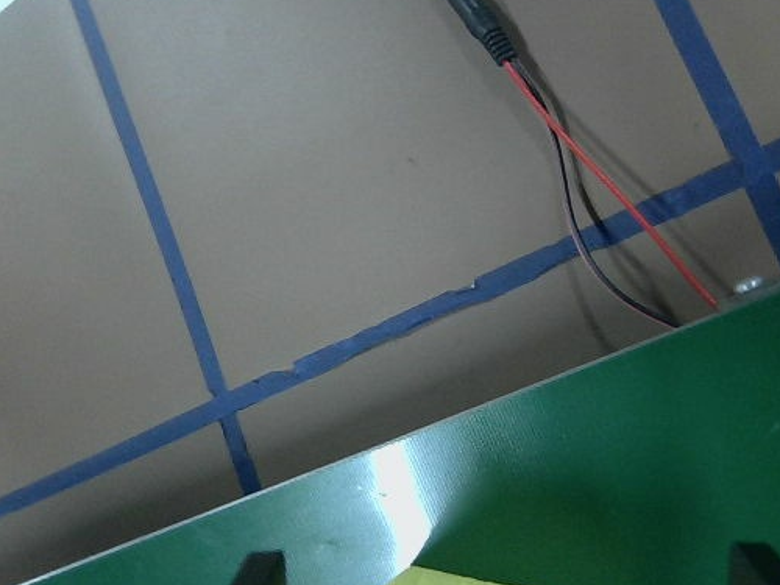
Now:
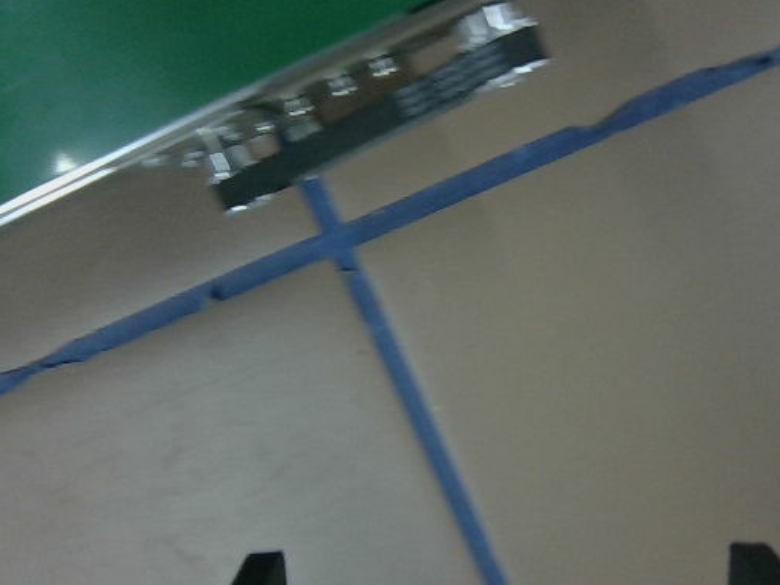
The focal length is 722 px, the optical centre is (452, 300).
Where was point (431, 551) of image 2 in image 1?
out of view
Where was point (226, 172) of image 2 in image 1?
out of view
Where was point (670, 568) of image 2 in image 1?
out of view
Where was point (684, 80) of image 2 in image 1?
out of view
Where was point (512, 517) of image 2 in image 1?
out of view
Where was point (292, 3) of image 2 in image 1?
out of view
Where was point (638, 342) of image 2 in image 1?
out of view
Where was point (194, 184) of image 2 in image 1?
out of view
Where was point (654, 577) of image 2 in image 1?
out of view
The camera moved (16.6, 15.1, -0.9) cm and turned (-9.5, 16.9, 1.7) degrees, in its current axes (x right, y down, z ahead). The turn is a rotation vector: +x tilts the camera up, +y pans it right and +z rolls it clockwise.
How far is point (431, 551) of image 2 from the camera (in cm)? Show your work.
Same point in image 1: out of view, so can't triangulate
Depth by eye ≈ 31.7 cm
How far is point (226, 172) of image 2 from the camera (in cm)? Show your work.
Same point in image 1: out of view, so can't triangulate
Depth by eye ≈ 25.2 cm
